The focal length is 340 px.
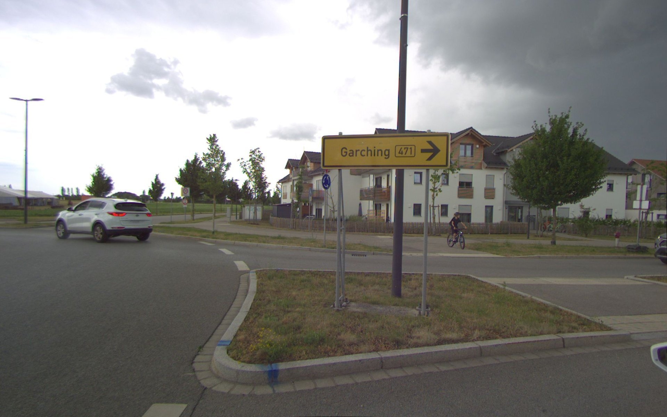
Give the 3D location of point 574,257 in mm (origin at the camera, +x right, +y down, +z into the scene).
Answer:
(8529, 1586, 12223)

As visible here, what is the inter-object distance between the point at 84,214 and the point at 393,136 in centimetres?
1343

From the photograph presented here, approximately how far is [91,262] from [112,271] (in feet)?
4.80

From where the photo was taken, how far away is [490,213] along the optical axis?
33678 millimetres

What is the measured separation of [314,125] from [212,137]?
15.9 meters

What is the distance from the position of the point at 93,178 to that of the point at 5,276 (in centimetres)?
4064

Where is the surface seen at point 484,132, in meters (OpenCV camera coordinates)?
(1.89, -0.96, 4.37)

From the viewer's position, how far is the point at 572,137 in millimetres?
17467

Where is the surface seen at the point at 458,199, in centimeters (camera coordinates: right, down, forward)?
(1180, -108, 3294)

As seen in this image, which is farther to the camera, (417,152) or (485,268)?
(485,268)

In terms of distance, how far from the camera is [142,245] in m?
11.7

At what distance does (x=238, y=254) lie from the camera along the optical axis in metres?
9.99

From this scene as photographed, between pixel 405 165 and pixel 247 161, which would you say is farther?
pixel 247 161

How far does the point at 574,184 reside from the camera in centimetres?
1691

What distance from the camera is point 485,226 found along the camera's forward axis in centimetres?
2916

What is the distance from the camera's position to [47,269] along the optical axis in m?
6.90

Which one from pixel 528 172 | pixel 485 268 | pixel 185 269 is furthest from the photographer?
pixel 528 172

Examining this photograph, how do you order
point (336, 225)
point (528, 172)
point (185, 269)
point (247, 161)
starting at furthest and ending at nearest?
point (247, 161), point (336, 225), point (528, 172), point (185, 269)

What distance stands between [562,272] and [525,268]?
84 centimetres

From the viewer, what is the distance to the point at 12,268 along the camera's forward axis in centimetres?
695

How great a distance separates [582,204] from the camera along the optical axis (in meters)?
35.4

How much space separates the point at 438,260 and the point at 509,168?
11.5 meters
